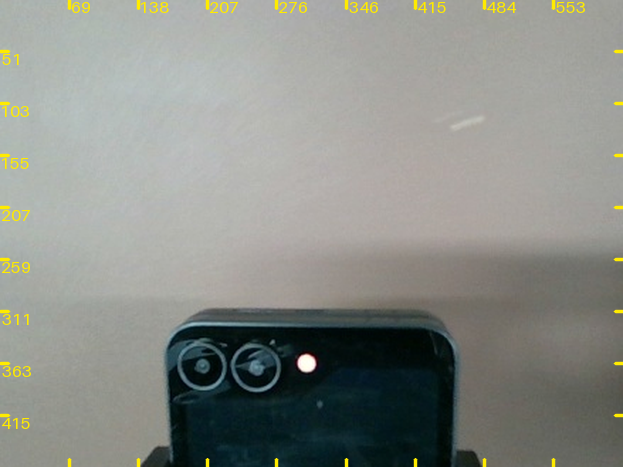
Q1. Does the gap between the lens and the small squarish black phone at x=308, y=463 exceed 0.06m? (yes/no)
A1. yes

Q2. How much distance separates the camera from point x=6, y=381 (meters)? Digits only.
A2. 0.265

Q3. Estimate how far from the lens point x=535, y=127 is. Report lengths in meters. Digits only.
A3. 0.233

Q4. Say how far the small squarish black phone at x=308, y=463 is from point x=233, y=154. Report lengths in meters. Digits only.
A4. 0.145

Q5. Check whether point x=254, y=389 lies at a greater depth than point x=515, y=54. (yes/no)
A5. no

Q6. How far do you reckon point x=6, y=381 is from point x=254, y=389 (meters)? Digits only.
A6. 0.182

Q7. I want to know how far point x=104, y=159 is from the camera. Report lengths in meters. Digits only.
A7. 0.252

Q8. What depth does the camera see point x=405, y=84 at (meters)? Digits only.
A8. 0.237

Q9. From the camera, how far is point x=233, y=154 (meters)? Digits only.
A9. 0.246

